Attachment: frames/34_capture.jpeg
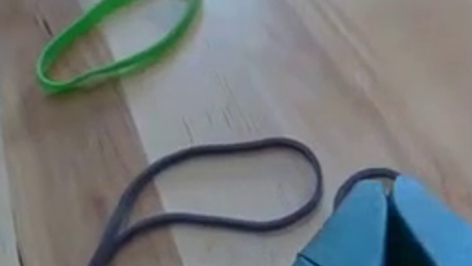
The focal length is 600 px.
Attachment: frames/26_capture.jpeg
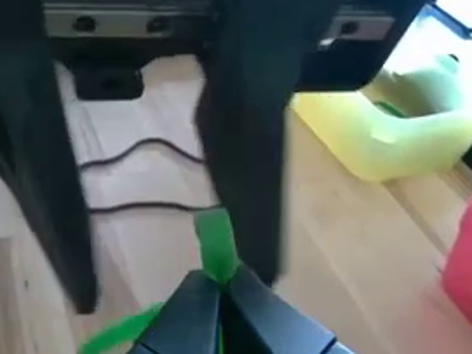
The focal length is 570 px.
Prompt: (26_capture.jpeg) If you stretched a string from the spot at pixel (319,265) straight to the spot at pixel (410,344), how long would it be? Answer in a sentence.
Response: A string stretched from the spot at pixel (319,265) to the spot at pixel (410,344) would measure 7 centimeters.

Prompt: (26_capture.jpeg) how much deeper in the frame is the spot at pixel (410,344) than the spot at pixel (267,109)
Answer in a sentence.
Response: The spot at pixel (410,344) is farther from the camera than the spot at pixel (267,109) by 22 centimeters.

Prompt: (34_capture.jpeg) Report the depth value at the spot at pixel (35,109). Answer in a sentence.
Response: Measured from the camera, the spot at pixel (35,109) is 23 centimeters away.

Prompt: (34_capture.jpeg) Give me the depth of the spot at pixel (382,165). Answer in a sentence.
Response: The spot at pixel (382,165) sits 18 centimeters from the camera.

